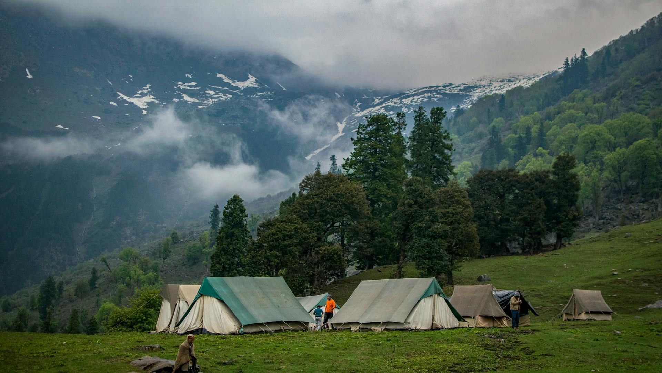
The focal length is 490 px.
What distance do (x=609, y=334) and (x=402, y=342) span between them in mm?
10455

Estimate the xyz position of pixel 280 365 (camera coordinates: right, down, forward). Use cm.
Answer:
(-197, 691, 1912)

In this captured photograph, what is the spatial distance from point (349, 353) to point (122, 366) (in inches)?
372

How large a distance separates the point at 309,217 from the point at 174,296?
28.6 meters

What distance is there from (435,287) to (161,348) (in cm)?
1808

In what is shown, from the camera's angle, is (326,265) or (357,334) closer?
(357,334)

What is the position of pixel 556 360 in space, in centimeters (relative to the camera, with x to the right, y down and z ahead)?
(851, 655, 1862)

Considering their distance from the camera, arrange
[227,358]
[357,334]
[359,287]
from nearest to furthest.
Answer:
[227,358]
[357,334]
[359,287]

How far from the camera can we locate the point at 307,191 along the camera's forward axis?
65250 millimetres

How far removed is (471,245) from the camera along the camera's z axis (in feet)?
195

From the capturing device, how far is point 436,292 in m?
32.5

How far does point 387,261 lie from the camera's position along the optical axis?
70375mm

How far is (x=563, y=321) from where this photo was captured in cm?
3469

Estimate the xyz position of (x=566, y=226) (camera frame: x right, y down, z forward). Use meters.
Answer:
(36.66, 6.20, 76.94)

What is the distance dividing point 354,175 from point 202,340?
50.0 m

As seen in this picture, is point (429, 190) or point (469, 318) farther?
point (429, 190)

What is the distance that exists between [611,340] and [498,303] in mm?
9929

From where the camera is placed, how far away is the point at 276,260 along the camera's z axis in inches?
2106

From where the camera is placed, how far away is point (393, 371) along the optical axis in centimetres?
1753

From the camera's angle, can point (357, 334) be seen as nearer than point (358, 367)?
No

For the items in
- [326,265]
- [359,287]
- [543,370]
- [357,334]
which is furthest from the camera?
[326,265]

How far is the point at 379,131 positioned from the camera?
75250mm

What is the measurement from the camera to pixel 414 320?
31719 mm
